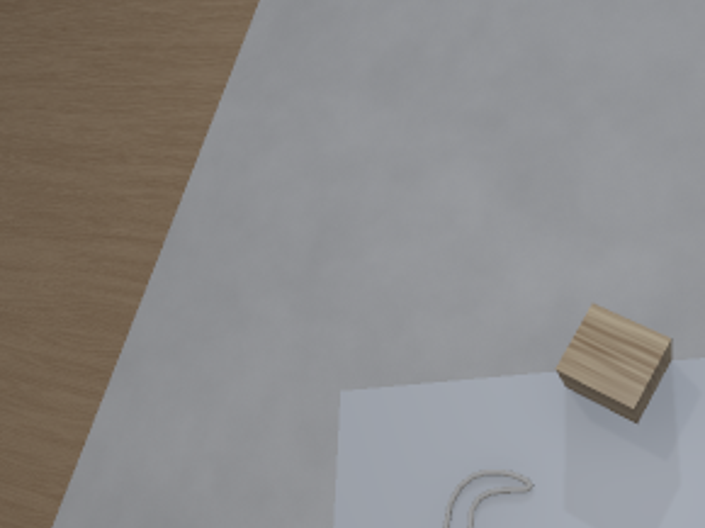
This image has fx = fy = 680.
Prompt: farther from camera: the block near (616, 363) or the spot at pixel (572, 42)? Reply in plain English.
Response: The spot at pixel (572, 42) is the more distant one.

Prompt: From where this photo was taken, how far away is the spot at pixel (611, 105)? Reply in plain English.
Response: Approximately 43.1 cm.

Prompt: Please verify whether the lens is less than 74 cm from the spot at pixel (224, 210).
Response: Yep

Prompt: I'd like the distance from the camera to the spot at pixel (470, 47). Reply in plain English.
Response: Maybe 50.0 cm.

